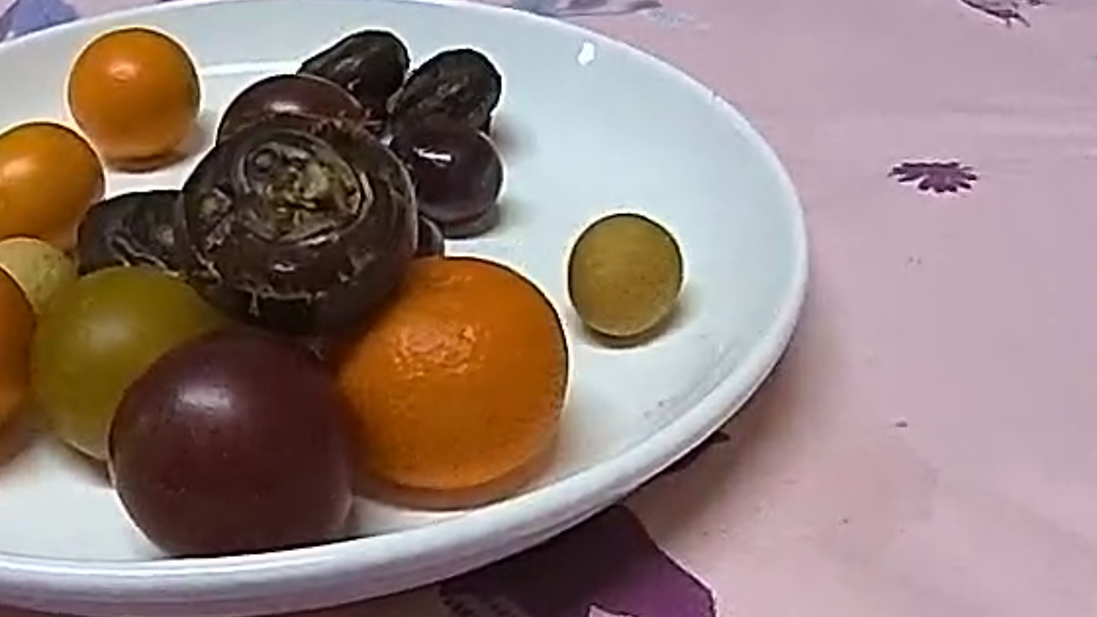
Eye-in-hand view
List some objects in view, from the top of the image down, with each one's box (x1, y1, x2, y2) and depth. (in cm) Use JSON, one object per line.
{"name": "orange fruit", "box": [67, 27, 200, 165], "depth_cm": 32.0}
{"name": "dark brown water chestnut", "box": [300, 27, 409, 116], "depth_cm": 32.6}
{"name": "dark brown water chestnut", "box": [386, 47, 501, 131], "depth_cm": 31.1}
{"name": "dark brown water chestnut", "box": [219, 71, 370, 135], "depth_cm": 28.5}
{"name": "dark purple grape", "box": [386, 119, 503, 237], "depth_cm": 28.3}
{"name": "dark brown water chestnut", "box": [180, 121, 419, 333], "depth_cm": 19.7}
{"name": "dark brown water chestnut", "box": [74, 188, 178, 274], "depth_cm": 26.1}
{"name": "orange fruit", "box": [337, 257, 568, 494], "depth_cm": 20.5}
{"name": "dark brown water chestnut", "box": [108, 331, 353, 556], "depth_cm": 18.7}

